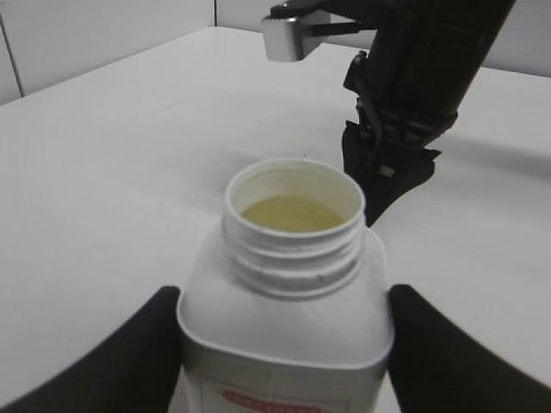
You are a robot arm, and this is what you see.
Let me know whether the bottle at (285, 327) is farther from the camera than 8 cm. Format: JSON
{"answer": true}
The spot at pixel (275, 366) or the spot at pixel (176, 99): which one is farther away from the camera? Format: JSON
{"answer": "spot at pixel (176, 99)"}
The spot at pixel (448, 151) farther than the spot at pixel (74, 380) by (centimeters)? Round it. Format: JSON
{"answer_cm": 31}
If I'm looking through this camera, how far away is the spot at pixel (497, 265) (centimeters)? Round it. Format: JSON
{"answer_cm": 26}
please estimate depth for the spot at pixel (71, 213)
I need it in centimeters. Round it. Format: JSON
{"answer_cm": 29}
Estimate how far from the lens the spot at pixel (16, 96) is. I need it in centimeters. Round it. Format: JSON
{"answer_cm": 46}
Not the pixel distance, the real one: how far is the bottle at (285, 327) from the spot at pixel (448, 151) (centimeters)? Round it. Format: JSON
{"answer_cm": 33}
